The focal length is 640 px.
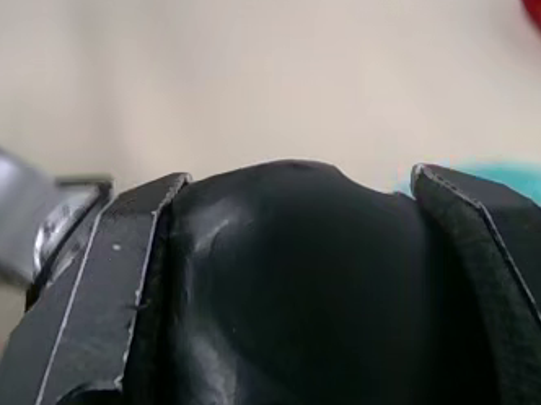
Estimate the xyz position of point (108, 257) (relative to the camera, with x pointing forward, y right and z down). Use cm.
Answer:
(7.1, -1.8, 0.6)

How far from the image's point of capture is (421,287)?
7.5cm

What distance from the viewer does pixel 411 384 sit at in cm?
6.9

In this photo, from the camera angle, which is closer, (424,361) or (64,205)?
(424,361)

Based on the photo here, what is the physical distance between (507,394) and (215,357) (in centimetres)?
3.0

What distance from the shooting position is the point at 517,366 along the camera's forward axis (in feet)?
0.215

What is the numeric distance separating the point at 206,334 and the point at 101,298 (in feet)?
0.038

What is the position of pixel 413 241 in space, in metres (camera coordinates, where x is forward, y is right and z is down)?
(0.080, 0.017, 0.005)

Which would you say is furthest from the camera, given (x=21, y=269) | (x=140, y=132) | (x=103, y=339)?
(x=140, y=132)

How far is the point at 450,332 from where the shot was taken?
7.3cm

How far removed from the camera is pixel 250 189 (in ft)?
0.264

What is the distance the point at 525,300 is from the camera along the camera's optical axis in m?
0.064

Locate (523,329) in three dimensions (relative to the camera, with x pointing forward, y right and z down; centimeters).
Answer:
(6.4, 2.5, 1.2)

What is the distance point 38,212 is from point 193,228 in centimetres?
25.2

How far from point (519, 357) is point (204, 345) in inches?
1.25

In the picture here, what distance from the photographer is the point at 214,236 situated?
2.96 inches

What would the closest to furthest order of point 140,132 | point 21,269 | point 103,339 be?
1. point 103,339
2. point 21,269
3. point 140,132

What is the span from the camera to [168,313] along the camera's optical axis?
0.072m

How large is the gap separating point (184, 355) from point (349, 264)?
0.83 inches

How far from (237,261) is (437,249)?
0.025 m

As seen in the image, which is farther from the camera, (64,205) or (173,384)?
(64,205)

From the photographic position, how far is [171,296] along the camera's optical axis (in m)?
0.073

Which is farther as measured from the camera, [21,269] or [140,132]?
[140,132]
